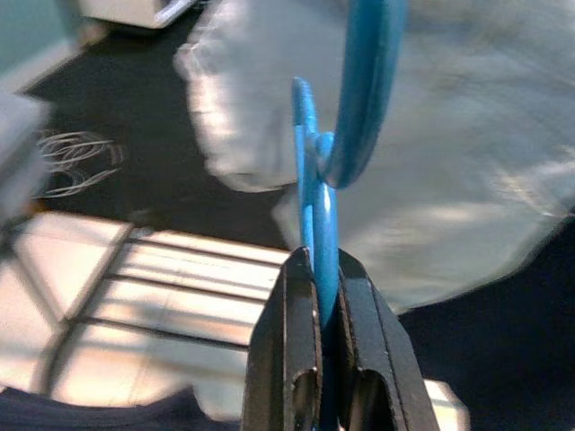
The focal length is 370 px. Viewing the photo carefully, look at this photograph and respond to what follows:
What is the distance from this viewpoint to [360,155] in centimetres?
6.4

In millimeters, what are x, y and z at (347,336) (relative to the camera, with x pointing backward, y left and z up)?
(-69, -12, -24)

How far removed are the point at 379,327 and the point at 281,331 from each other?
0.064 ft

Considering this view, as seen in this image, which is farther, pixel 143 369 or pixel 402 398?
pixel 143 369

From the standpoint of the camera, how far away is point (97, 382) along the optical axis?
768 millimetres

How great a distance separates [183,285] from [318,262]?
0.890 m

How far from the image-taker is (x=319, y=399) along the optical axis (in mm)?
65

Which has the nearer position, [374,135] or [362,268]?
[374,135]

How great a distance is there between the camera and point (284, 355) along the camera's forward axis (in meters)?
0.064

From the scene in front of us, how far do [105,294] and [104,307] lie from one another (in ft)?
0.113

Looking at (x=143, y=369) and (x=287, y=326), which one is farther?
(x=143, y=369)

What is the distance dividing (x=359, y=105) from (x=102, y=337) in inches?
36.62

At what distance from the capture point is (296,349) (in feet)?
0.213

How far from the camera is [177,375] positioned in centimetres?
79.7

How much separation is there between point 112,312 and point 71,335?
15.0cm

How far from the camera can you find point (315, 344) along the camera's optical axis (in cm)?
6.6

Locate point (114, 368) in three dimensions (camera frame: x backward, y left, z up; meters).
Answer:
(-0.788, 0.373, -0.350)

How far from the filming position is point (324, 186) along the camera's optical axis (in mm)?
82

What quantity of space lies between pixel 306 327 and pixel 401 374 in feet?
0.061

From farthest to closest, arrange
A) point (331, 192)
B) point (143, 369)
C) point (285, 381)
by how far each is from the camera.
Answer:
point (143, 369) > point (331, 192) > point (285, 381)

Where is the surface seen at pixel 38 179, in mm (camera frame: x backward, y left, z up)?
(-911, 623, 76)

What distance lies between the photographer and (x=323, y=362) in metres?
0.073

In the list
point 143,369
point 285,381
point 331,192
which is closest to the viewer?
point 285,381
